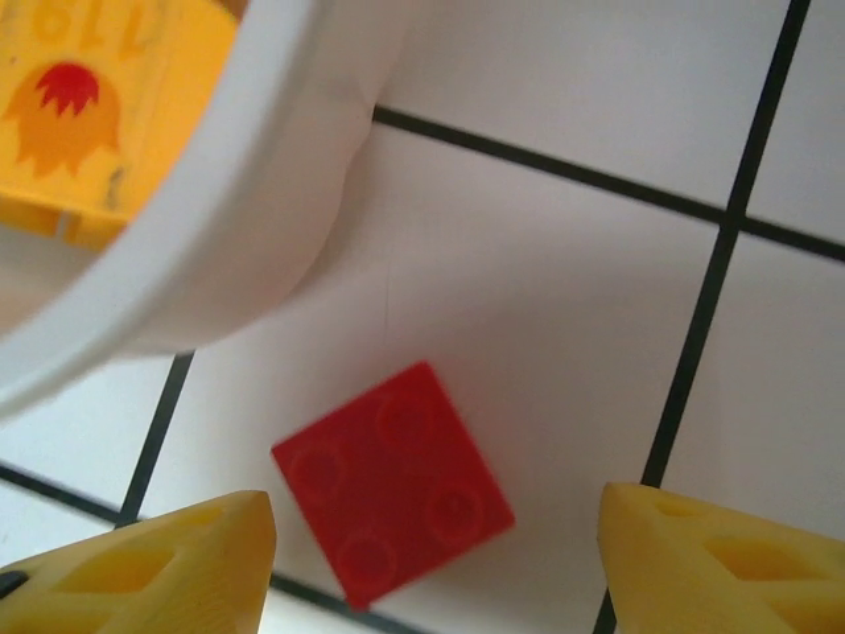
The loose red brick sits 1.4 cm from the gripper's fingertips.
